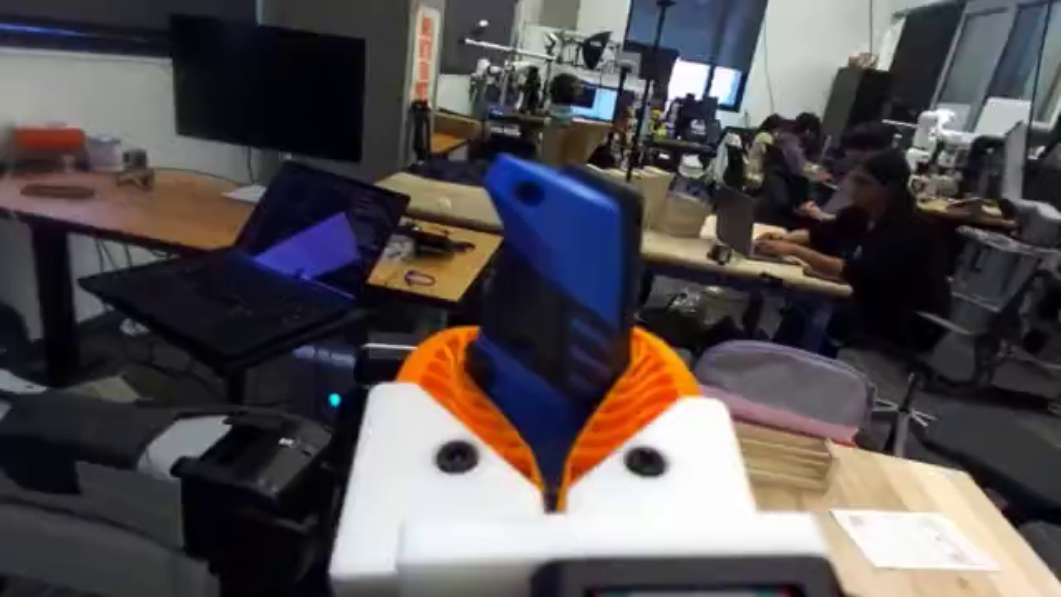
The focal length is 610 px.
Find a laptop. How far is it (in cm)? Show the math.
Pixel: (237, 299)
Edge pixels: (156, 331), (396, 193)
Span in the image = √((396 − 156)² + (331 − 193)²) = 277 px
Physical span ≈ 41.2 cm
Distance from the camera = focal length × physical span / span in the image = 610 × 41.2 / 277 = 90.7 cm
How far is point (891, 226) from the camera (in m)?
2.159
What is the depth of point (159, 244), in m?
1.354
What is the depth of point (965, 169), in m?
3.915
